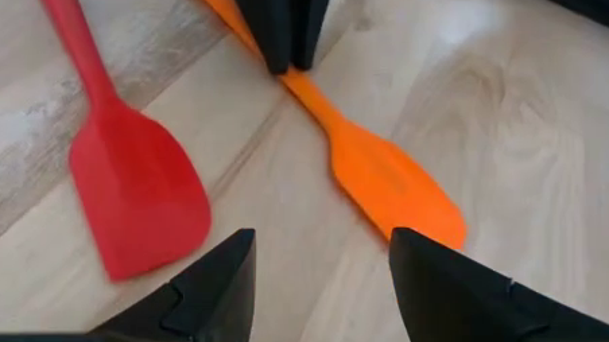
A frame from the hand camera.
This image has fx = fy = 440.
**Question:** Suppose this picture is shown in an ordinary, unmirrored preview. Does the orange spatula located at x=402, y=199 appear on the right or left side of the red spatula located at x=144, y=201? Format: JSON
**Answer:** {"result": "right"}

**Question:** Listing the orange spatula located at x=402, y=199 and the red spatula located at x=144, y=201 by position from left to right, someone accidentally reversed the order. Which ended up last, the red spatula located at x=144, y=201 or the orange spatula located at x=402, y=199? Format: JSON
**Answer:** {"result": "the red spatula"}

